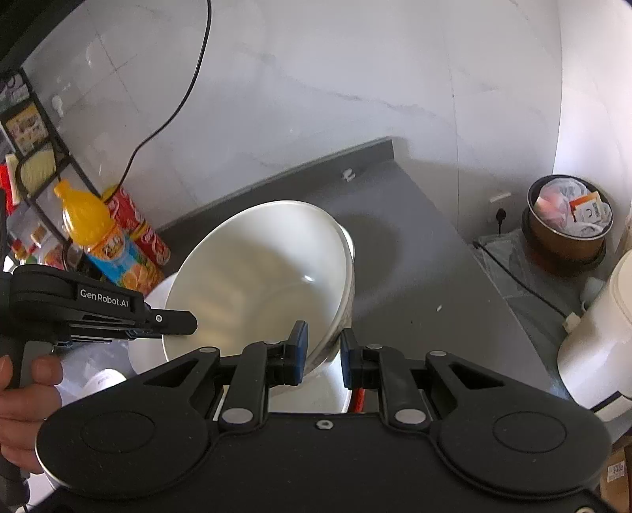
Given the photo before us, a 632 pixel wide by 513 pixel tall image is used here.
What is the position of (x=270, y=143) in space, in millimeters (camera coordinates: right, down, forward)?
(-105, -222, 517)

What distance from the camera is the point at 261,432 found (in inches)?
2.00

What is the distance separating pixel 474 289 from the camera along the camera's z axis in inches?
13.14

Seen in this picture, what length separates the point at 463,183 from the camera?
2.230 ft

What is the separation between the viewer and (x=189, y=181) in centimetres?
52.9

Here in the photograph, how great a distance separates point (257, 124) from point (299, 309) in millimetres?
415

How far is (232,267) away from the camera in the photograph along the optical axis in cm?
21.9

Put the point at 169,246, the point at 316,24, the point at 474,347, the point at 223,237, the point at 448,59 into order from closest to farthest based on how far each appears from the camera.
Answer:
the point at 223,237
the point at 474,347
the point at 316,24
the point at 448,59
the point at 169,246

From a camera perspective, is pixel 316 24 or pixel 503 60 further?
pixel 503 60

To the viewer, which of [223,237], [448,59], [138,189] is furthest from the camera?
[138,189]

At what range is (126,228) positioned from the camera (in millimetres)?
481

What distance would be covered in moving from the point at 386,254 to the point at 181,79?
456mm

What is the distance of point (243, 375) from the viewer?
7.2 cm

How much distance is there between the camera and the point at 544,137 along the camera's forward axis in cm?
61.3

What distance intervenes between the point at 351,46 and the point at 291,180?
0.950ft

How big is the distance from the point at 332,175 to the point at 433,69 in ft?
1.017

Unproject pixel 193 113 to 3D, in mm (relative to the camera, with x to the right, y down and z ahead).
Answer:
(-240, -264, 440)

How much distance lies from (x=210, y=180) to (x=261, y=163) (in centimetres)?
11.0

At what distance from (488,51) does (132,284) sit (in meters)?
0.855

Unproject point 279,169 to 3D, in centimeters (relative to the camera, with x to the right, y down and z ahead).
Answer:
(-9.4, -18.2, 55.9)

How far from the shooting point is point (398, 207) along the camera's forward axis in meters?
0.474

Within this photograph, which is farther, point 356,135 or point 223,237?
point 356,135
